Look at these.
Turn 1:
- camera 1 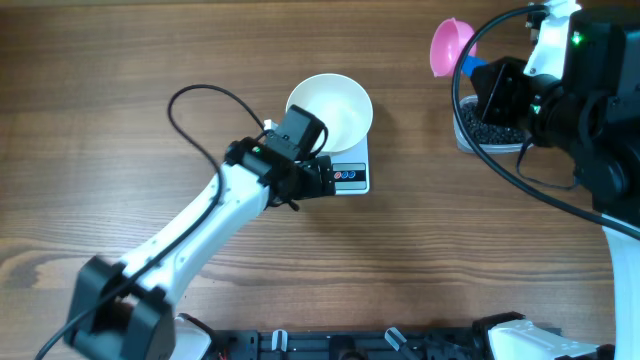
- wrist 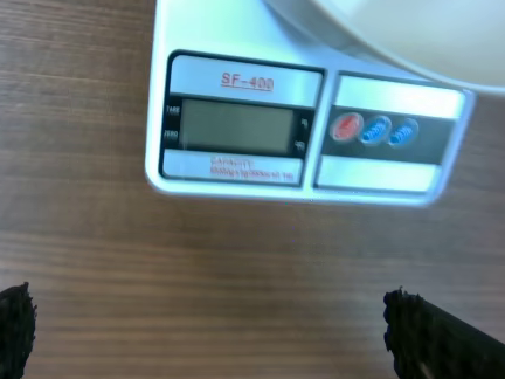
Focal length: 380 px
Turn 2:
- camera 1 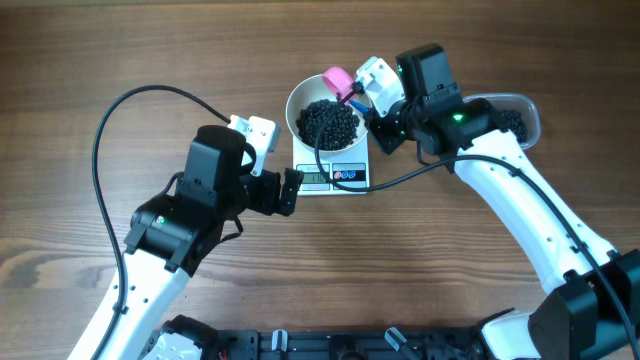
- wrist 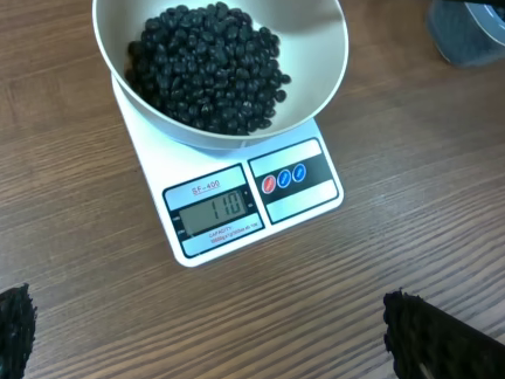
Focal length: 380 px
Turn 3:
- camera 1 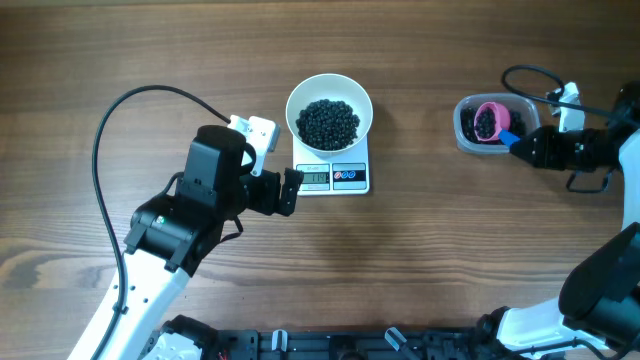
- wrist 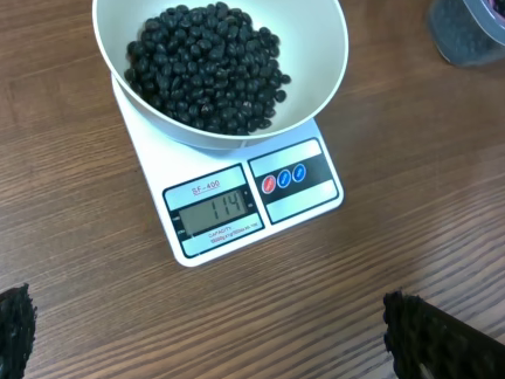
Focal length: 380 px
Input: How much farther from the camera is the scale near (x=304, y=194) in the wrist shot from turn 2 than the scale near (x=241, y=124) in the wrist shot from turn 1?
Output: 0.147 m
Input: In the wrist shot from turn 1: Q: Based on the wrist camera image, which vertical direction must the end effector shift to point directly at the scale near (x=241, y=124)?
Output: up
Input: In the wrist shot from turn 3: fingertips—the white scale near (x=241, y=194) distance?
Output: roughly 0.206 m
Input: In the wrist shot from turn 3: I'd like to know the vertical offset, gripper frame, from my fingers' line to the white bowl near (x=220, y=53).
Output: up: 0.031 m
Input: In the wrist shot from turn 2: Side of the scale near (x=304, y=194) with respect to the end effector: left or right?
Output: right
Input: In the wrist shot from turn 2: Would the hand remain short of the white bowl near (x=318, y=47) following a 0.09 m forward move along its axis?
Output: yes
